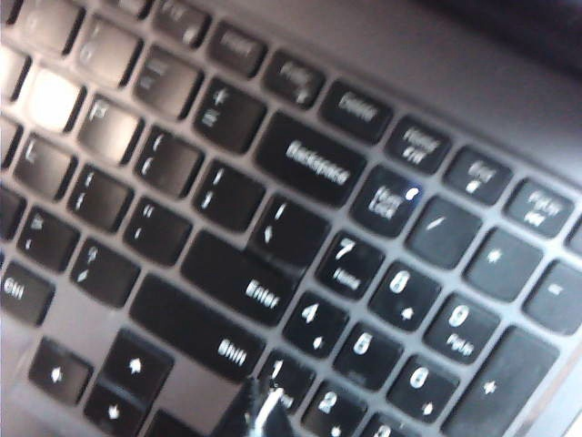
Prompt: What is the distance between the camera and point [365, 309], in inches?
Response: Estimated at 4.1 in.

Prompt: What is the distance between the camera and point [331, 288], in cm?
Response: It's about 10.6 cm away.

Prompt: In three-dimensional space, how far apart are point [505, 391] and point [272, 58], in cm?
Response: Estimated: 9.7 cm.

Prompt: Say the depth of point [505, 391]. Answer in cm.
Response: Point [505, 391] sits about 9.9 cm away.

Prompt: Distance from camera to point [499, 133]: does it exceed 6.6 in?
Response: No

